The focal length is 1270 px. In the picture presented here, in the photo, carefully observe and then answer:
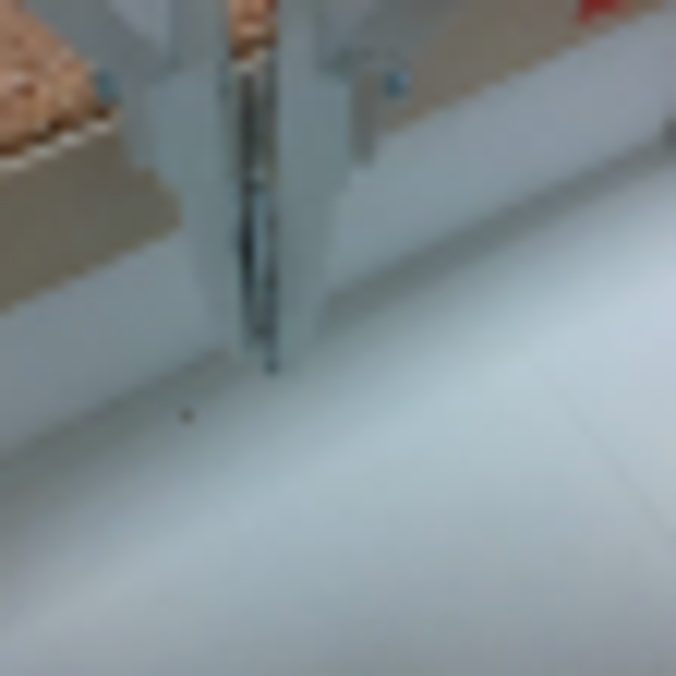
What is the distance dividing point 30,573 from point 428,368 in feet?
0.335

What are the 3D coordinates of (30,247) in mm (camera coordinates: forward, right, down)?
(221, -54, -16)

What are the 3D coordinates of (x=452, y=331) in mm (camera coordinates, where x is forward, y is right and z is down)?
(309, 28, -2)

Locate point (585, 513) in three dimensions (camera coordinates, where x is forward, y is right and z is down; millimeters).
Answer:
(284, 54, 39)

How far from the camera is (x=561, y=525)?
28.2 cm

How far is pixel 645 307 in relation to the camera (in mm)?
313

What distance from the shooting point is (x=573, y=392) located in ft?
0.986

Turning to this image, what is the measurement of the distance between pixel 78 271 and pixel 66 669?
87 mm

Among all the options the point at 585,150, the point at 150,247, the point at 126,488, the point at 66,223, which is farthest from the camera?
the point at 585,150

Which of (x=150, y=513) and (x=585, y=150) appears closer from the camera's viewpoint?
(x=150, y=513)

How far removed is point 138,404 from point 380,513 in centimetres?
6.3

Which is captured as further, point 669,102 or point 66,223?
point 669,102

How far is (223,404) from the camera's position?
0.980 feet

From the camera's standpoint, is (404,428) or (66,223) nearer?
(66,223)

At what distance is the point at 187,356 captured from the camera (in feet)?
0.982

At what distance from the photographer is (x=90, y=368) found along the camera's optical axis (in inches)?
10.97

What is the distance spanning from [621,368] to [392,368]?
54 millimetres

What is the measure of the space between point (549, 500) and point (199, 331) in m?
0.088

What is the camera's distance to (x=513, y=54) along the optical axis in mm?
256

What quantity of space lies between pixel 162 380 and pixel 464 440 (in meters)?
0.072

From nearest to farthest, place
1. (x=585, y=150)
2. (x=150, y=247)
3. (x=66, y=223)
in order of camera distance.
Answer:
(x=66, y=223) < (x=150, y=247) < (x=585, y=150)

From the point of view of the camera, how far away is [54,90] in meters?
0.206

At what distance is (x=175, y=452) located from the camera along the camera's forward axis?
292 mm
